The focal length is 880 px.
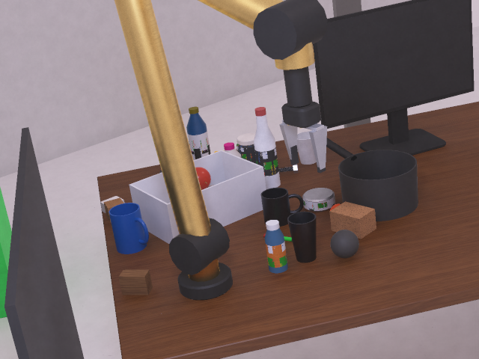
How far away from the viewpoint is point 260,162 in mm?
2469

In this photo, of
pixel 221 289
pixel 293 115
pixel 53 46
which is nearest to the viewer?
pixel 293 115

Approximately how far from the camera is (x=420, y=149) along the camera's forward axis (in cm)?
258.6

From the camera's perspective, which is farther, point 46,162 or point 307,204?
point 46,162

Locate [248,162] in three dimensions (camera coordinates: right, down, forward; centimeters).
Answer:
(2.3, -4.6, 238.3)

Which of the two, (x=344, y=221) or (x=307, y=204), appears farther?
(x=307, y=204)

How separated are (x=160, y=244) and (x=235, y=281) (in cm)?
30.6

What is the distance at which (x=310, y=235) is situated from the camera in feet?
6.686

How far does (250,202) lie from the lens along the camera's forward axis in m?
2.340

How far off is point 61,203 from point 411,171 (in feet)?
10.081

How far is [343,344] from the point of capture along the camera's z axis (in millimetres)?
3291

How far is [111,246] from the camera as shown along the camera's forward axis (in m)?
2.289

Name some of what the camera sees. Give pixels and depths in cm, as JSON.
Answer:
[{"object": "cup", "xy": [305, 149], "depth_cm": 259.8}, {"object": "block", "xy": [135, 282], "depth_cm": 201.9}]

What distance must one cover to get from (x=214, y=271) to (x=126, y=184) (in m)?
0.773

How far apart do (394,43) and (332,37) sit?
7.80 inches

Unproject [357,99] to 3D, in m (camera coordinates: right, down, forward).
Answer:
(0.341, -0.231, 2.548)

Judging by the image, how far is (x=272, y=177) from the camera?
248.2cm

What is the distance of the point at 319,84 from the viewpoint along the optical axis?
8.170 feet
